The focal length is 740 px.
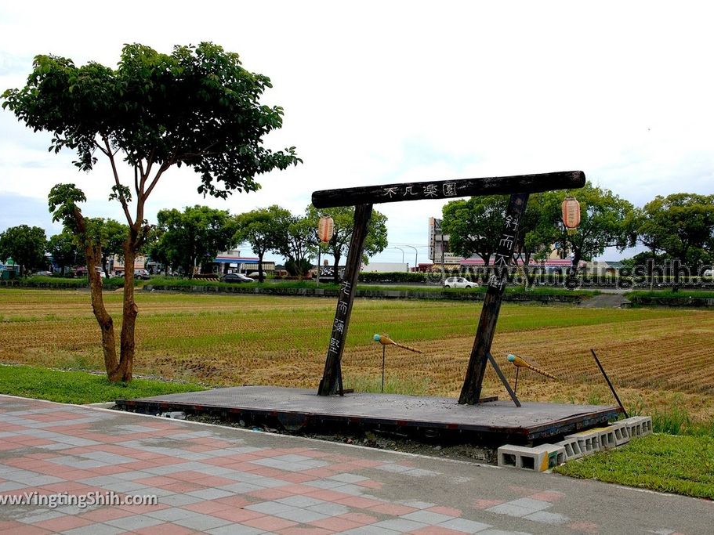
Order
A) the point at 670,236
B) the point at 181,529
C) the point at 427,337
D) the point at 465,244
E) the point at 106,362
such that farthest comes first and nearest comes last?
the point at 465,244
the point at 670,236
the point at 427,337
the point at 106,362
the point at 181,529

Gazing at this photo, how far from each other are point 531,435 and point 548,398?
18.9 feet

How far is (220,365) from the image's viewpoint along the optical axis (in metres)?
17.2

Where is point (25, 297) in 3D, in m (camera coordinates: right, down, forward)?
(-22.72, 2.04, 50.76)

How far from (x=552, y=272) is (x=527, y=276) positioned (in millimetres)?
11129

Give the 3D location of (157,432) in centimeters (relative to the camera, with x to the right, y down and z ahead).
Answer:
(-231, 192, 859)

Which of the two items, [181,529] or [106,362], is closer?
[181,529]

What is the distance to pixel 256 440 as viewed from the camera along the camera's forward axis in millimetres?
8313

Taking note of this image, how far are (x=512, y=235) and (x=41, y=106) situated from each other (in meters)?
8.10

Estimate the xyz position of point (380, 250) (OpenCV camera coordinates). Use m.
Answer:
(2.21, -1.62, 69.62)

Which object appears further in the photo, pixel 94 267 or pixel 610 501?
pixel 94 267

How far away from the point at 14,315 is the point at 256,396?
986 inches

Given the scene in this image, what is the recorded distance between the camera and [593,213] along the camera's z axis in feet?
188

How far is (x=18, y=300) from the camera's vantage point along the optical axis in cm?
4598

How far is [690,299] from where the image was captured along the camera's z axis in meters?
46.9

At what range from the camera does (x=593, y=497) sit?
237 inches

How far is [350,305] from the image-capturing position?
10953mm

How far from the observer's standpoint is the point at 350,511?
553 centimetres

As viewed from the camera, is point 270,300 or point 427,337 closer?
point 427,337

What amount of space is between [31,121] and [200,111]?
111 inches

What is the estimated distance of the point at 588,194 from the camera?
5762 centimetres

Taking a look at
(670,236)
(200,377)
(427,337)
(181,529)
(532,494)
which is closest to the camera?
(181,529)

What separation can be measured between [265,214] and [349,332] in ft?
140
